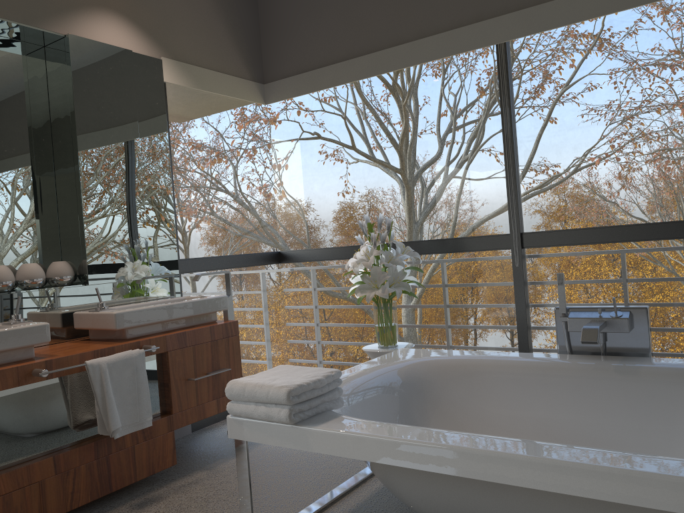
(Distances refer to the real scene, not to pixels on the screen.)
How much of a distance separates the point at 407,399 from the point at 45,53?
2671 mm

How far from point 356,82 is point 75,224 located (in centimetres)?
1276

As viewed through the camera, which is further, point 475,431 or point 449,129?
point 449,129

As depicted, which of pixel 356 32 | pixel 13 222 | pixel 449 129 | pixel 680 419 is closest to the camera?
pixel 680 419

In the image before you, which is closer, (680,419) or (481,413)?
(680,419)

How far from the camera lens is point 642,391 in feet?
7.85

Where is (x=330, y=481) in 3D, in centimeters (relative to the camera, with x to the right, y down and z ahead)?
(-5, 107, 274)

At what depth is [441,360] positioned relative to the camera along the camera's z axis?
289 centimetres

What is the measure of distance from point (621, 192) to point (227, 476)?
3.65 metres

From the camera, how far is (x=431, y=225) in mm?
5703

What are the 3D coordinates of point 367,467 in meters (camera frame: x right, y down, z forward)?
(0.12, 1.04, 2.84)

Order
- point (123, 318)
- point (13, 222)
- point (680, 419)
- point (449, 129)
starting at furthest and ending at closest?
point (449, 129)
point (13, 222)
point (123, 318)
point (680, 419)

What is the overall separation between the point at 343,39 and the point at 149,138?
1.47 metres

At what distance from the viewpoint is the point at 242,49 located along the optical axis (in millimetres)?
4263

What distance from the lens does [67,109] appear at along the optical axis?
10.4ft

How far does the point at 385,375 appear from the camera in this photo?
9.02 feet

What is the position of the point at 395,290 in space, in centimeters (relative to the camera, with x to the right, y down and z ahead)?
(30, 22, 329)

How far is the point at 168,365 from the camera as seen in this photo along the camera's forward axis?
9.76 ft

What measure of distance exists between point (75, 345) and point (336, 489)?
4.63 ft

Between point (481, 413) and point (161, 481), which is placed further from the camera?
point (161, 481)

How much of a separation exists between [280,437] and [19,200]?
2032mm

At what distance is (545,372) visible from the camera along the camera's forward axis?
8.62ft

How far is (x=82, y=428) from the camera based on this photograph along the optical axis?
263 cm
